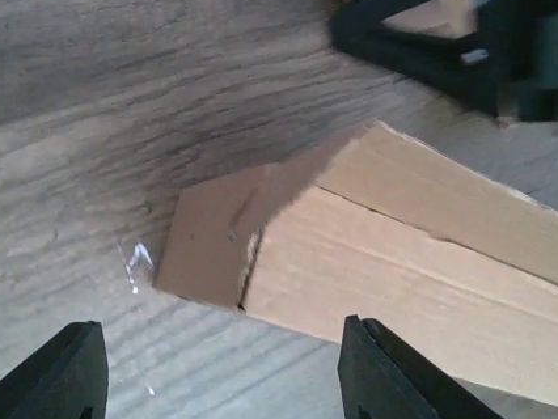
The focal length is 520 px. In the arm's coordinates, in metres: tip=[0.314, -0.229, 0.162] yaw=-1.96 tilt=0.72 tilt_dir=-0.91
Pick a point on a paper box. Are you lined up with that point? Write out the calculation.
Paper box: pixel (368, 227)
Where the gripper would land, going straight down: (91, 295)
Error right in the picture ≈ 0.083 m
Error up in the picture ≈ 0.027 m
Picture right, in the arm's axes = (cos(yaw), sin(yaw)) = (cos(-1.96), sin(-1.96)) = (-0.379, -0.925)
Picture up, in the arm's axes = (-sin(yaw), cos(yaw)) = (0.925, -0.379)
Move = error right * picture right + error up * picture up = 0.083 * (-0.379, -0.925) + 0.027 * (0.925, -0.379) = (-0.006, -0.087) m
Goal = tip + move = (0.314, -0.229) + (-0.006, -0.087) = (0.308, -0.316) m
Distance to move = sqrt((-0.006)^2 + (-0.087)^2) = 0.087 m
Lined up (within 0.02 m)? 0.087 >= 0.02, so no
